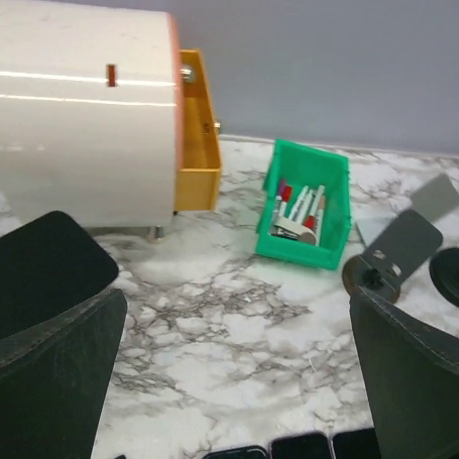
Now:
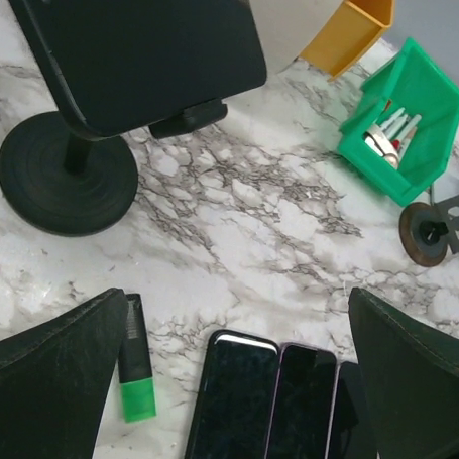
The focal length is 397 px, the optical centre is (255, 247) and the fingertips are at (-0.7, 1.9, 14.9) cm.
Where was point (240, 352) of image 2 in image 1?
out of view
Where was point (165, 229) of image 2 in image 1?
[131, 388]
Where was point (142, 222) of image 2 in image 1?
[110, 391]
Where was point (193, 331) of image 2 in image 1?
out of view
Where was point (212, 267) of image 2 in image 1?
[182, 402]
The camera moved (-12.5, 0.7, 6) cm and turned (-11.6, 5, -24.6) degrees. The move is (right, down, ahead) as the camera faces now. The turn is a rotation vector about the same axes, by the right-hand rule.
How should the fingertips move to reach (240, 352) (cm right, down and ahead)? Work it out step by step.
Same point in image 1: out of view, so can't triangulate
Estimated depth ≈ 37.9 cm
Right of the camera = (x − centre x) × depth / focal length = (240 − 255) × 37.9 / 397 = -1.4 cm
Down from the camera = (y − centre y) × depth / focal length = (352 − 247) × 37.9 / 397 = 10.0 cm
Offset = (right, down, depth) − fingertips = (-1.4, 10.0, 37.9) − (-0.7, 1.9, 14.9) = (-0.7, 8.1, 23.0) cm
Between the fingers? no
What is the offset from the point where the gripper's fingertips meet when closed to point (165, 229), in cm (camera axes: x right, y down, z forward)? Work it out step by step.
Same point in image 1: (131, 388)
Lens distortion: small
With the camera's turn undone = (131, 388) rotated by (11.6, -5, 24.6) degrees = (67, 238)
Parallax in x = 67 − 165 = -98 px
Pixels from centre = 67 − 255 = -188 px
Depth = (focal length × move right − pixels from centre × move ahead) / parallax = (397 × (-12.5) − (-188) × 6) / (-98) = (-4962.5 − (-1128)) / (-98) = -3834.5 / (-98) = 39.1 cm
Right of the camera = (x − centre x) × depth / focal length = (165 − 255) × 39.1 / 397 = -8.9 cm
Down from the camera = (y − centre y) × depth / focal length = (229 − 247) × 39.1 / 397 = -1.8 cm
Offset = (right, down, depth) − fingertips = (-8.9, -1.8, 39.1) − (-0.7, 1.9, 14.9) = (-8.2, -3.7, 24.2) cm
Between the fingers? no
